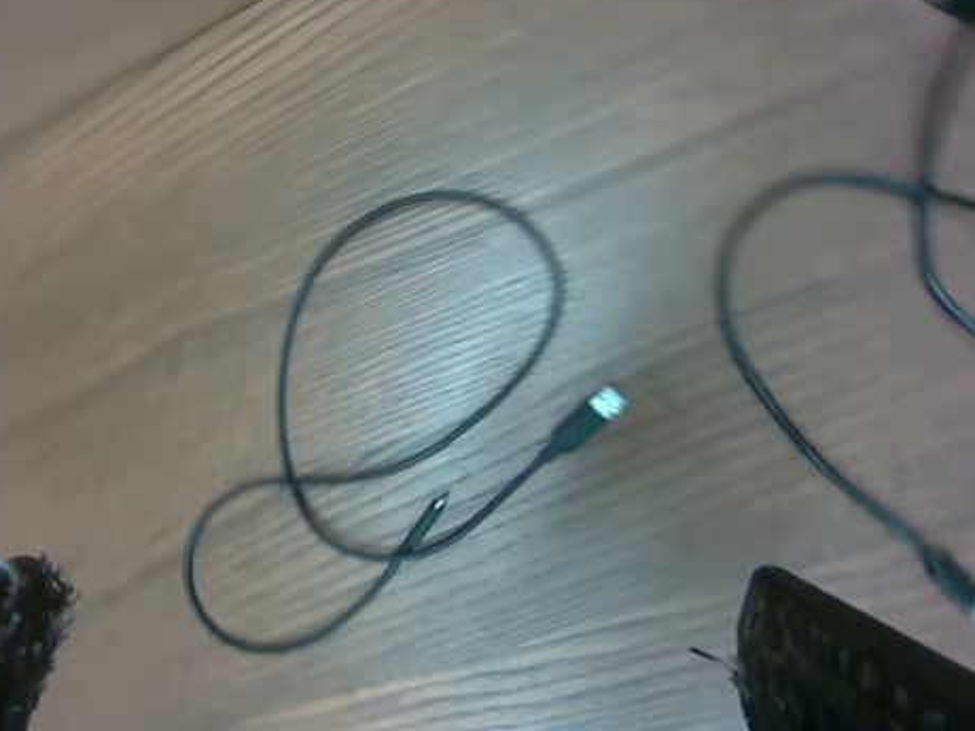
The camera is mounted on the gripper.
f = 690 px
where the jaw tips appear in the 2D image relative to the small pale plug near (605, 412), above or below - Below
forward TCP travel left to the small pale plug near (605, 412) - 8.7 inches
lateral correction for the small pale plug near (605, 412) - Right
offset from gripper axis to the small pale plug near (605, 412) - 3.7 inches right, 3.9 inches down
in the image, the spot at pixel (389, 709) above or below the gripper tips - Below
